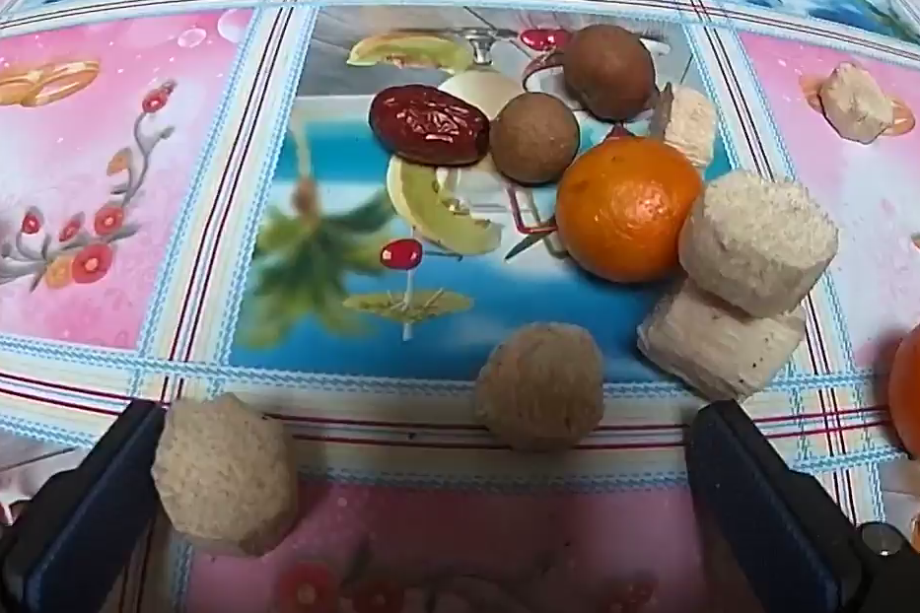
Depth reading at the dark red date seen at <424, 123>?
(a) 97 millimeters
(b) 144 millimeters
(c) 65 millimeters
(d) 44 millimeters
-> b
Depth reading at the small orange fruit seen at <626, 195>?
(a) 194 millimeters
(b) 114 millimeters
-> b
Hey, how wide's the dark red date seen at <424, 123>?
(a) 19 millimeters
(b) 33 millimeters
(c) 57 millimeters
-> a
